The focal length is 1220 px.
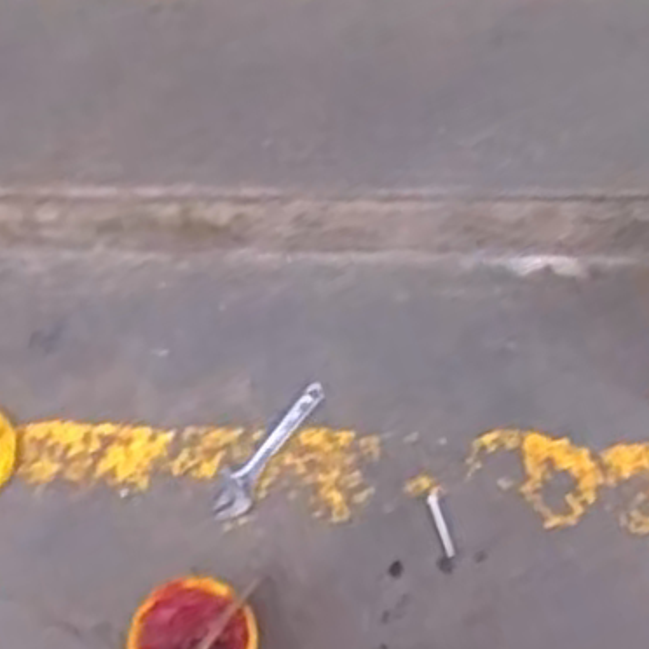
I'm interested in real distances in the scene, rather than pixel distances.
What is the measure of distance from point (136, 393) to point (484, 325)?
1.391 ft

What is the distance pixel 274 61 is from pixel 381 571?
62.1 cm

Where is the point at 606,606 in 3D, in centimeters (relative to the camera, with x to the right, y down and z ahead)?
(30.1, 30.1, 129.5)

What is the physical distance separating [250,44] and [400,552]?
638mm

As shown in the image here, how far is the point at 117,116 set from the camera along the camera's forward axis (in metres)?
1.457

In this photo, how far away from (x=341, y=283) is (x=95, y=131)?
0.346 m

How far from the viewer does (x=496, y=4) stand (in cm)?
153.1

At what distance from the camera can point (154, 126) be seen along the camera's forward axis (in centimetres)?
145.2

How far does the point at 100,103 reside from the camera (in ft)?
4.805

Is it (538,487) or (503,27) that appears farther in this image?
(503,27)

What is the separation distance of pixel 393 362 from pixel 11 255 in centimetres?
49.0

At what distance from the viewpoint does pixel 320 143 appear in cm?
144.9

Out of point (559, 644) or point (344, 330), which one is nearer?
point (559, 644)

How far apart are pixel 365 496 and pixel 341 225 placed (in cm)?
33.0

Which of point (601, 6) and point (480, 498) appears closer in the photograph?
point (480, 498)

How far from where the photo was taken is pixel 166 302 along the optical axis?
149.8 cm

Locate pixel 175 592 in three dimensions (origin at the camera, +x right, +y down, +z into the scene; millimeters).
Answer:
(-148, 267, 1239)

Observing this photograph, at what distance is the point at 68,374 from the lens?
4.758 feet

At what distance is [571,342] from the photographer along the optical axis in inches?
58.13

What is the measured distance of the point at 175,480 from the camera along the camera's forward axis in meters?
1.392

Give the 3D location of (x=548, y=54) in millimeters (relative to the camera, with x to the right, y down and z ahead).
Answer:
(279, -335, 1498)
